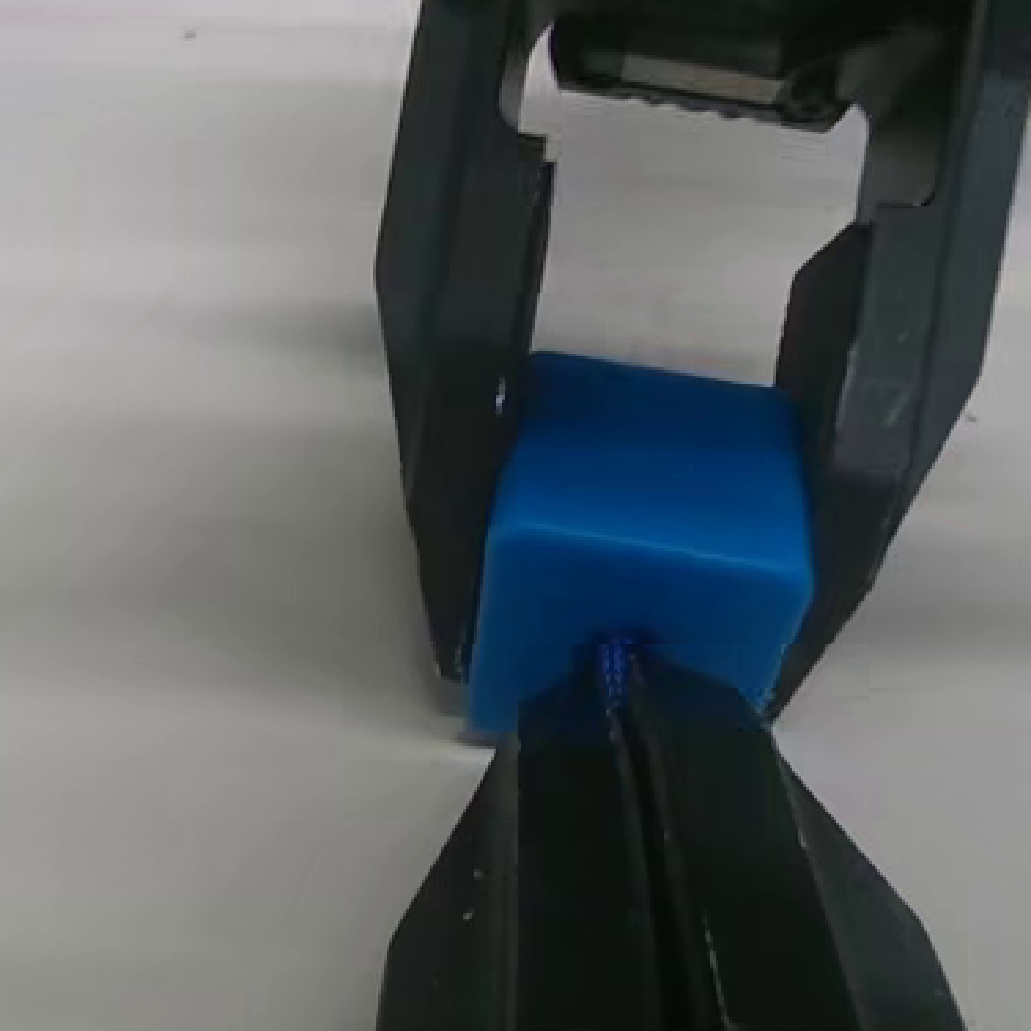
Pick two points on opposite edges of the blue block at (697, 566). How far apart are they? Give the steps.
Actual size: about 2.8 cm
Edge pixels: (486, 539), (812, 582)
Apparent size = sqrt((812 - 486)^2 + (582 - 539)^2) = 329 px
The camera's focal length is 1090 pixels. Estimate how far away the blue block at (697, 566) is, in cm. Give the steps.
Distance from the camera = focal length * actual size / apparent size = 1090 * 2.8 / 329 = 9.3 cm
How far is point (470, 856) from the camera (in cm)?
7.0
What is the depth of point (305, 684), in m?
0.117
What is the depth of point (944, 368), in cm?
9.4
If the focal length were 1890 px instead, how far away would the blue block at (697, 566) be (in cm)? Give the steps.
Distance from the camera = focal length * actual size / apparent size = 1890 * 2.8 / 329 = 16.1 cm
